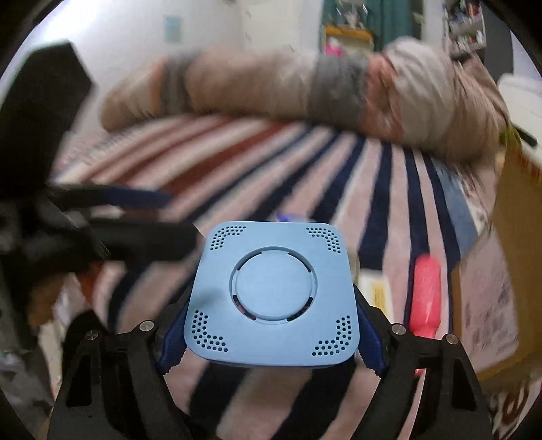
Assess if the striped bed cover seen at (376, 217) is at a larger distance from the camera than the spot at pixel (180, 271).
yes
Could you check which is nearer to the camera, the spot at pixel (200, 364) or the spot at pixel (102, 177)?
spot at pixel (200, 364)
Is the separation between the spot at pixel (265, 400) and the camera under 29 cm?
yes
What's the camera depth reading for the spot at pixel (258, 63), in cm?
45.9
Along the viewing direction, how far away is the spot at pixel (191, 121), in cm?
59.1
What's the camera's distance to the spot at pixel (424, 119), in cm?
36.7
